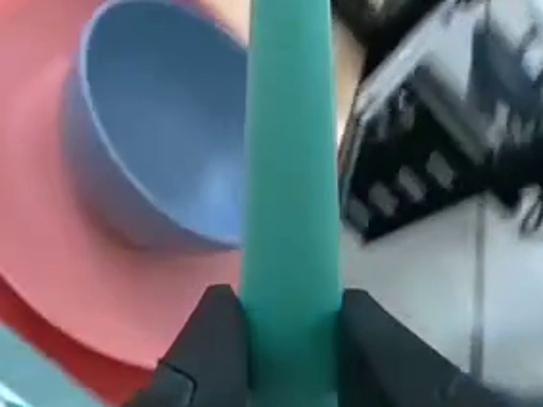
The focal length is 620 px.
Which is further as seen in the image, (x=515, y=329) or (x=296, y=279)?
(x=515, y=329)

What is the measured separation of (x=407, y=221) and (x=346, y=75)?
0.261 metres

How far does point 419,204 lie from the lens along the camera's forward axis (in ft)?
2.639

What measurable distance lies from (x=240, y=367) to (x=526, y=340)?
2970 mm

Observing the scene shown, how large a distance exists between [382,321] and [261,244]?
0.071 ft

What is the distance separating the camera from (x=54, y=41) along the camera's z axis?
367 mm

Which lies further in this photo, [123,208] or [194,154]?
[194,154]

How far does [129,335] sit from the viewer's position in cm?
32.1

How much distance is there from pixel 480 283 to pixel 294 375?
2.774 metres

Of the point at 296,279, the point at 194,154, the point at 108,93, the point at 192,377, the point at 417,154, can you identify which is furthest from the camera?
the point at 417,154

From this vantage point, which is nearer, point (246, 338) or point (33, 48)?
point (246, 338)

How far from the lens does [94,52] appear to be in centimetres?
32.3

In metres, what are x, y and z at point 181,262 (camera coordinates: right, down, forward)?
(-0.055, 0.035, 0.373)

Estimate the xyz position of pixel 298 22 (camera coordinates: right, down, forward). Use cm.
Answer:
(0.4, -2.9, 10.0)

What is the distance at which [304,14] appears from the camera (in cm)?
10.0

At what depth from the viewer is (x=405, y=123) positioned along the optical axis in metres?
0.739

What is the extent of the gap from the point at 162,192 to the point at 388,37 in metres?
0.386

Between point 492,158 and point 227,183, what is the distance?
1.521ft

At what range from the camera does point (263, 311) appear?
96 millimetres

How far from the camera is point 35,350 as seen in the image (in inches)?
11.35

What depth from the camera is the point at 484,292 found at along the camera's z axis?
269.1 cm

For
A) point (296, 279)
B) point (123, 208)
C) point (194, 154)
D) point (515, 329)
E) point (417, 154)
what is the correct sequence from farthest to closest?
point (515, 329) → point (417, 154) → point (194, 154) → point (123, 208) → point (296, 279)

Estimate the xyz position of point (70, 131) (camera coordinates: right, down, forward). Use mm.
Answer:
(-97, -34, 295)
